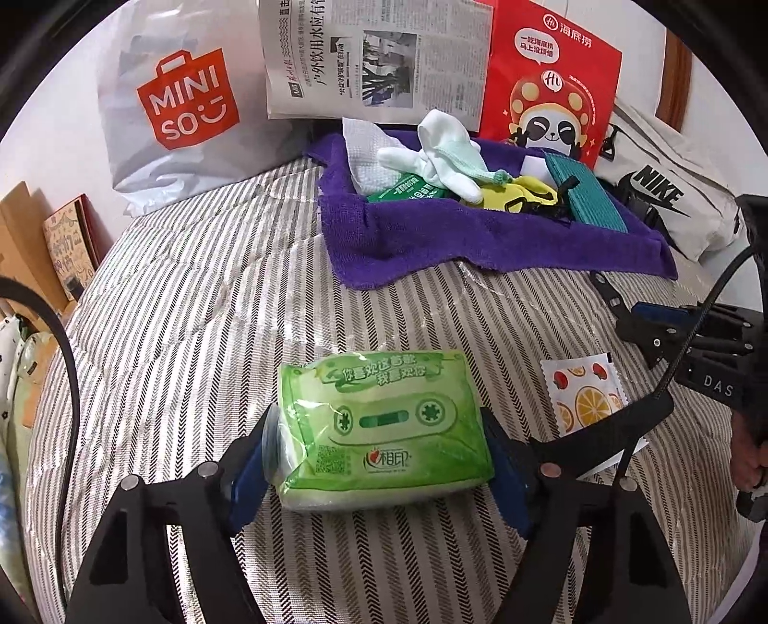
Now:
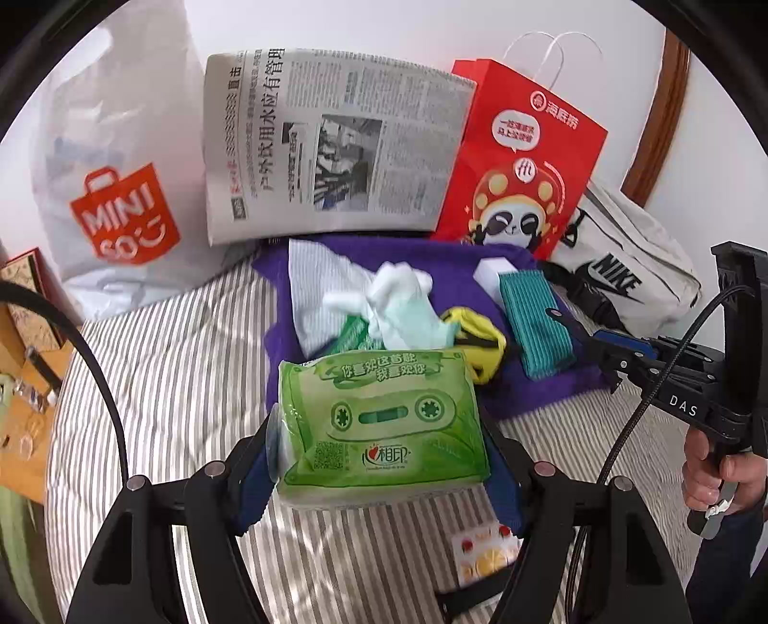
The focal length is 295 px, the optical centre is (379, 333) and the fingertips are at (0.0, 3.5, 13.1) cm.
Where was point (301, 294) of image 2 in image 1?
[356, 149]
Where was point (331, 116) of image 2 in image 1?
[372, 31]
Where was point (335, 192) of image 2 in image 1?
[381, 91]
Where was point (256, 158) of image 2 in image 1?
[308, 61]
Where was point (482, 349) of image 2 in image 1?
[538, 196]
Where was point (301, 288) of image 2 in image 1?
[355, 146]
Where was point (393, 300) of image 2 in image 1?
[445, 137]
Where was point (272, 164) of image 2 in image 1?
[323, 67]
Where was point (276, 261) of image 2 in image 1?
[329, 141]
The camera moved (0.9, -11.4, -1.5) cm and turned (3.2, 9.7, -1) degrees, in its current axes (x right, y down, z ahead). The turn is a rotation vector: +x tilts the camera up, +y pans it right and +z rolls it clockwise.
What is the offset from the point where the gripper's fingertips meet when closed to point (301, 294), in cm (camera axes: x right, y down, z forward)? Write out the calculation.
In image 1: (356, 149)
Lens distortion: too large to triangulate
Depth by eye ~ 23.4 cm
Right of the camera ~ -6.3 cm
Down from the camera ~ -3.2 cm
From the fingertips = (right, down, depth) - fingertips = (-6.3, -3.2, 23.4) - (0.0, 3.5, 13.1) = (-6.3, -6.7, 10.3) cm
Is that point where the fingertips would close? no
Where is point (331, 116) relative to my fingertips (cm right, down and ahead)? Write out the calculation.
In image 1: (372, 31)
Lens distortion: too large to triangulate
Depth by eye ~ 22.2 cm
Right of the camera ~ -4.5 cm
Down from the camera ~ -20.6 cm
From the fingertips = (right, down, depth) - fingertips = (-4.5, -20.6, 22.2) - (0.0, 3.5, 13.1) = (-4.5, -24.1, 9.1) cm
Is that point where the fingertips would close? no
